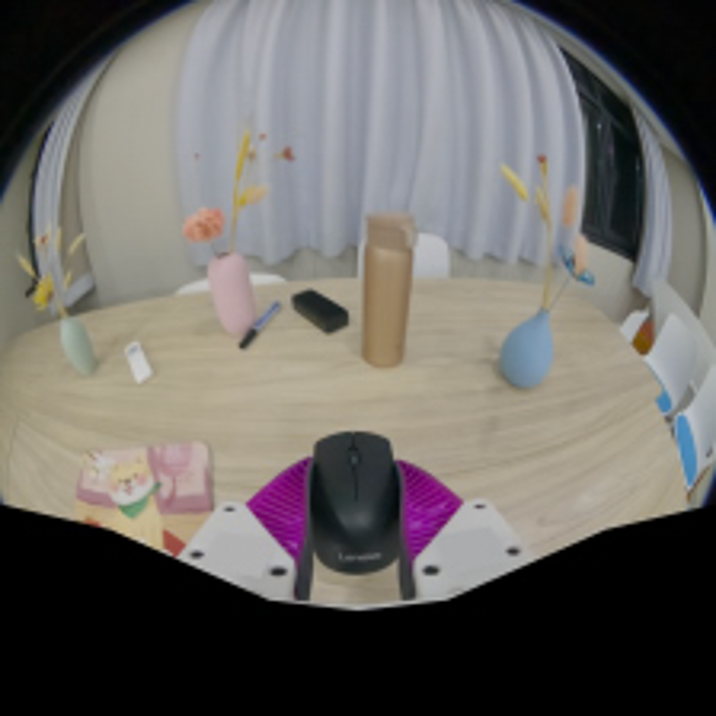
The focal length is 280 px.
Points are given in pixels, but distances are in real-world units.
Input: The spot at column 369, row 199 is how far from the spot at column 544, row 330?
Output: Somewhere around 75 cm.
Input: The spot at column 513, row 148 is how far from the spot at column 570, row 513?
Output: Somewhere around 117 cm.
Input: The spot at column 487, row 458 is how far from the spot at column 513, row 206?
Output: Somewhere around 101 cm.
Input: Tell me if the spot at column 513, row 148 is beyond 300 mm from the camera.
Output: yes
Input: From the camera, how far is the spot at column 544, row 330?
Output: I'd estimate 32 cm.
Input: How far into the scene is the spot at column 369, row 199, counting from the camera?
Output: It's roughly 84 cm from the lens.
